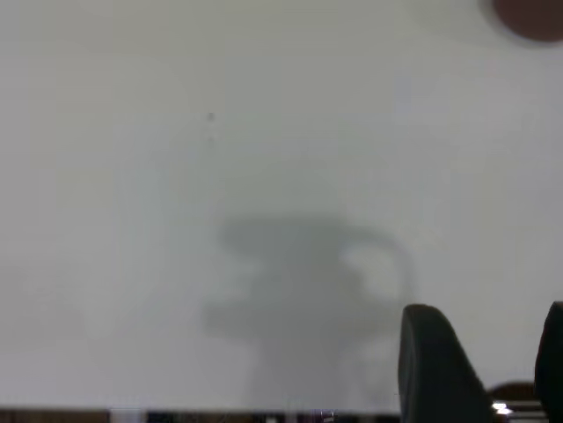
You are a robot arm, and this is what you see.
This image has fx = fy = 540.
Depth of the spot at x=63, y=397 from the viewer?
0.443 m.
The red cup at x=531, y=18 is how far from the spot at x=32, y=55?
0.410 m.
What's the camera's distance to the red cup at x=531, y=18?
0.417 m.
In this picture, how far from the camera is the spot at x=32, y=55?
0.469 m.
